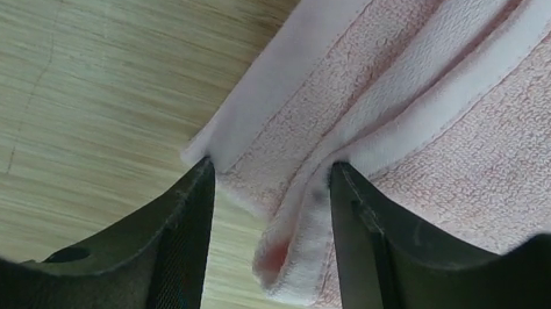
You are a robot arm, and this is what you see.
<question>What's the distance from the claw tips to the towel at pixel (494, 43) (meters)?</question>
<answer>0.078 m</answer>
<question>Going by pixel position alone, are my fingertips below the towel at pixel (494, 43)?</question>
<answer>yes</answer>
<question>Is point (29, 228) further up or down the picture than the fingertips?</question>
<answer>down</answer>
